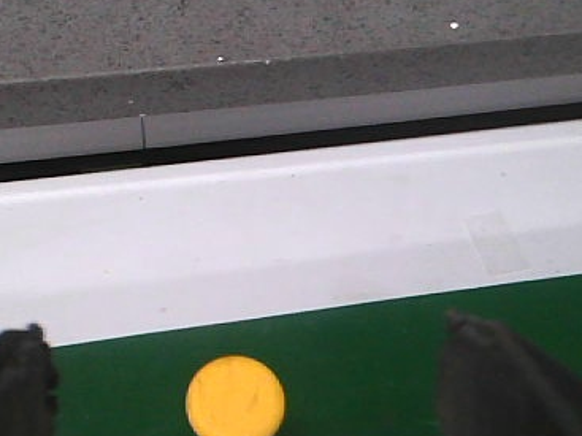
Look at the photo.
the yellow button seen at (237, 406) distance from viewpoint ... 30.7 centimetres.
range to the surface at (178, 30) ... 49.8 centimetres.
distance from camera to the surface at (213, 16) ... 50.9 centimetres.
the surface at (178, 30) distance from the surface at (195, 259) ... 14.9 centimetres.
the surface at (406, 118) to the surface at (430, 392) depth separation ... 19.4 centimetres.
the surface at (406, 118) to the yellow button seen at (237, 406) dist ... 33.4 centimetres.
